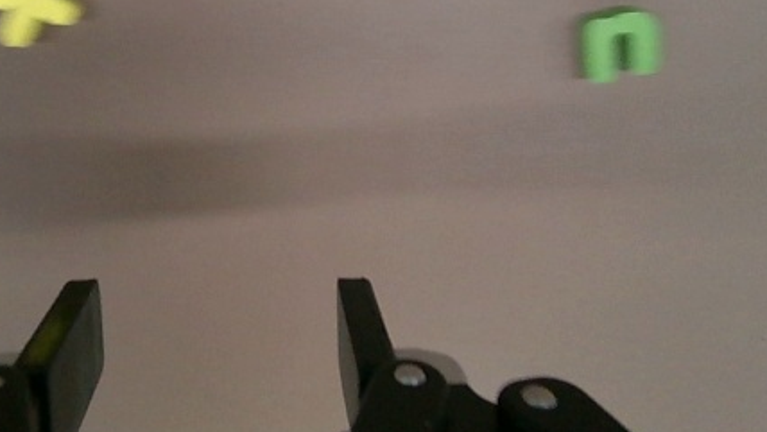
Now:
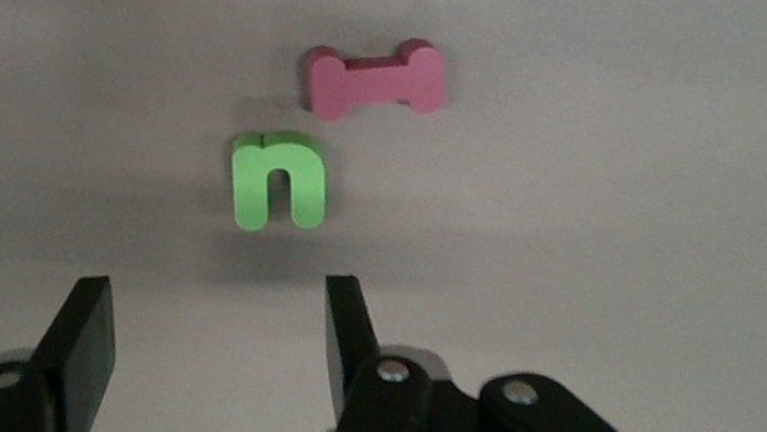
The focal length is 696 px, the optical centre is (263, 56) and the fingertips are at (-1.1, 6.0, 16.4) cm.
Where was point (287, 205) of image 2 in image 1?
[629, 59]
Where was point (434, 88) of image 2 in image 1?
out of view
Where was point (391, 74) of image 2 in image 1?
out of view
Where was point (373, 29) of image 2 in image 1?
out of view
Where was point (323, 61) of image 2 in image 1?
out of view
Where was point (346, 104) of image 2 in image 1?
out of view
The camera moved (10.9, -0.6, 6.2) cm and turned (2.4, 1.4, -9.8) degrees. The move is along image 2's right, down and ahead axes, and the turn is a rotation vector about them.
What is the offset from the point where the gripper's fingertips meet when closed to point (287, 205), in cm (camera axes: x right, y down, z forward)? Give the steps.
Match in image 1: (629, 59)
Lens distortion: small
Corrected for the turn = (629, 59) rotated by (-2.4, -1.4, 9.8) degrees = (600, 148)
Parallax in x = 600 - 287 = 313 px
Pixels from centre = 600 - 263 = 337 px
Depth = (focal length * move right - pixels from centre * move ahead) / parallax = (696 * 10.9 - 337 * 6.2) / 313 = (7586.4 - 2089.4) / 313 = 5497 / 313 = 17.6 cm
Right of the camera = (x - centre x) * depth / focal length = (287 - 263) * 17.6 / 696 = 0.6 cm
Down from the camera = (y - centre y) * depth / focal length = (205 - 56) * 17.6 / 696 = 3.8 cm
Offset = (right, down, depth) - fingertips = (0.6, 3.8, 17.6) - (-1.1, 6.0, 16.4) = (1.7, -2.2, 1.2) cm
Is that point where the fingertips would close? no
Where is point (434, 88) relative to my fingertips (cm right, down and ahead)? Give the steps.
Match in image 1: out of view, so can't triangulate
Depth by eye ~ 16.5 cm
Right of the camera = (x - centre x) * depth / focal length = (434 - 263) * 16.5 / 696 = 4.1 cm
Down from the camera = (y - centre y) * depth / focal length = (88 - 56) * 16.5 / 696 = 0.8 cm
Offset = (right, down, depth) - fingertips = (4.1, 0.8, 16.5) - (-1.1, 6.0, 16.4) = (5.2, -5.2, 0.1) cm
Is that point where the fingertips would close? no
